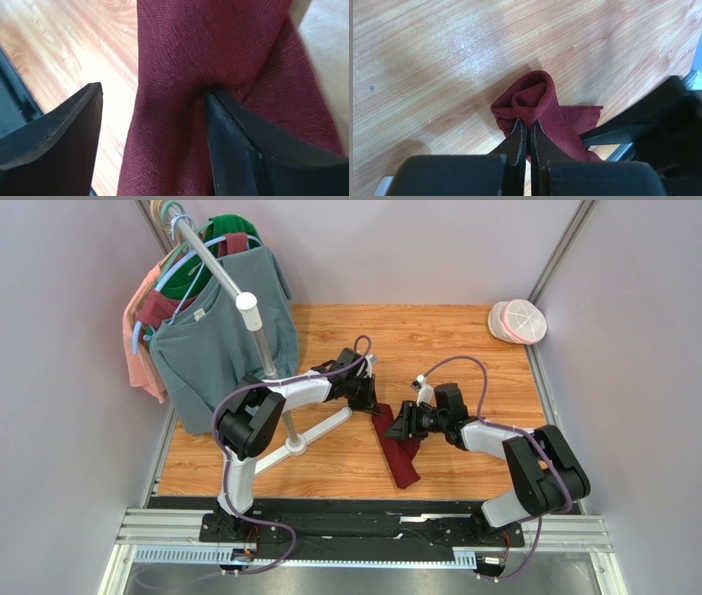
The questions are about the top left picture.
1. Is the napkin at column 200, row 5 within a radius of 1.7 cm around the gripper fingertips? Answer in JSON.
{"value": false}
